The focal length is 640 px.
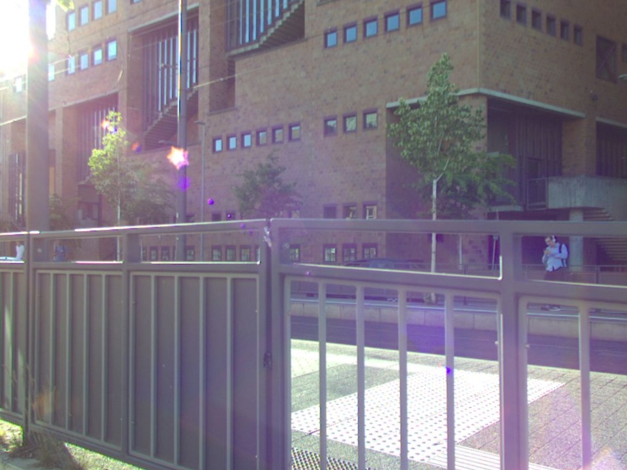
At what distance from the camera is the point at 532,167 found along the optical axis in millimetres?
37098

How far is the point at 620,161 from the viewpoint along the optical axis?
126 feet

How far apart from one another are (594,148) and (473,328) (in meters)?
25.4

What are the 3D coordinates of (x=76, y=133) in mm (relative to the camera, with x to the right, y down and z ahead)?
(-18851, -7829, 49785)

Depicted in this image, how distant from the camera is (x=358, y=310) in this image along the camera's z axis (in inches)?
530

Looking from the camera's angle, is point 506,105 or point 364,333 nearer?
point 364,333

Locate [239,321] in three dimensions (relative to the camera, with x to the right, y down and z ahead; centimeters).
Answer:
(-163, 182, 1378)

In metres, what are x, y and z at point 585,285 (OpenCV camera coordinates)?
(5.64, 1.03, 13.72)

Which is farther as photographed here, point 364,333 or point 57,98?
point 364,333

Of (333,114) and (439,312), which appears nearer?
(439,312)

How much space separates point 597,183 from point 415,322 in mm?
21232

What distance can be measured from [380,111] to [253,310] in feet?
59.5

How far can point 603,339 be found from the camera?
1061 centimetres

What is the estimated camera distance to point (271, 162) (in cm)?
3164

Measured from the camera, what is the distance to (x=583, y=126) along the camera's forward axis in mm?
33507

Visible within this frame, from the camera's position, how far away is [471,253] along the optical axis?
28.3 metres

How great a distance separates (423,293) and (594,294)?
383 centimetres

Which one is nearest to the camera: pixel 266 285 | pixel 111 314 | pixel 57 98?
pixel 57 98

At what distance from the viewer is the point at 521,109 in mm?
31141

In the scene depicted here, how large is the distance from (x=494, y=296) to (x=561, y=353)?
5527 mm

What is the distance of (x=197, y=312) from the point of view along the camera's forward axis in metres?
16.1

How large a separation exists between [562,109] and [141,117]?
2751 cm

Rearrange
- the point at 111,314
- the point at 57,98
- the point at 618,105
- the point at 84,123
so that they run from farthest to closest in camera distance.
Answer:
1. the point at 84,123
2. the point at 618,105
3. the point at 111,314
4. the point at 57,98
